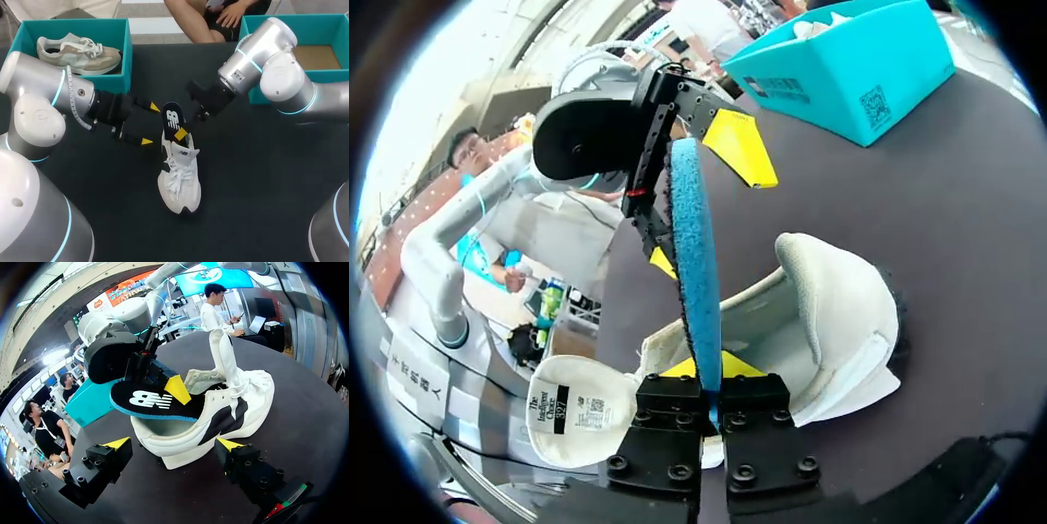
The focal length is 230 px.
How far apart, point to point, are the shoe @ <833, 318> and the spot at pixel <739, 258>, in mm?
Roughly 207 millimeters.
What is the depth value of the shoe @ <833, 318>, in mm?
Close to 70 millimeters.
Give me the range from the camera to the spot at pixel <739, 258>. (Unit: mm)
Maybe 274 millimeters.
Which one is less deep in the scene, the spot at pixel <640, 333> or the spot at pixel <599, 229>?
The spot at pixel <640, 333>.
depth of the spot at pixel <780, 212> relative to the spot at pixel <580, 396>, how much more
(Unit: mm)
Roughly 153 millimeters.
Quick check: how far is the spot at pixel <580, 396> from the spot at pixel <780, 212>, in mm?
That's roughly 260 millimeters.
Compare the spot at pixel <591, 370> with the spot at pixel <832, 237>: which one is closer to the camera?
Closer: the spot at pixel <591, 370>
